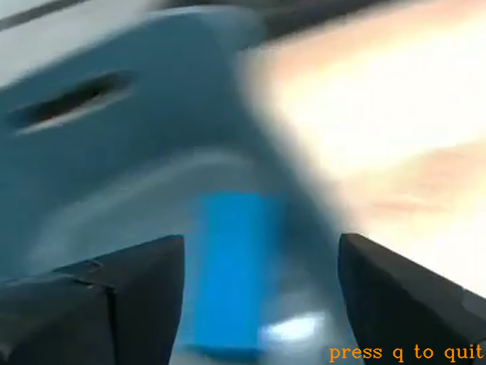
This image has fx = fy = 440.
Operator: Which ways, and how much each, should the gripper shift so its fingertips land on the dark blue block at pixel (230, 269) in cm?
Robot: Looks like 1 cm left, 4 cm down and 6 cm forward.
